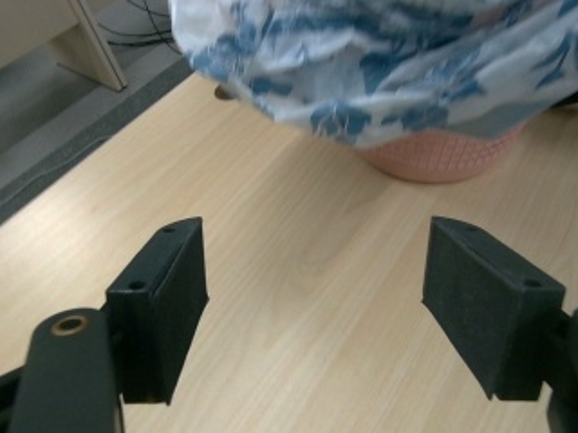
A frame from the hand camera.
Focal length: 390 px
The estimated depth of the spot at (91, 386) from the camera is 5.3 centimeters.
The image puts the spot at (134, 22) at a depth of 225.3 centimeters.
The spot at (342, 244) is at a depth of 39.1 centimeters.
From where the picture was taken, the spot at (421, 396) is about 30.1 centimeters away.
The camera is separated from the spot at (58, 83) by 195.3 centimeters.
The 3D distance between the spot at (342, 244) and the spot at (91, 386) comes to 34.7 centimeters.
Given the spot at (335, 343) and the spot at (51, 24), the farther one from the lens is the spot at (51, 24).
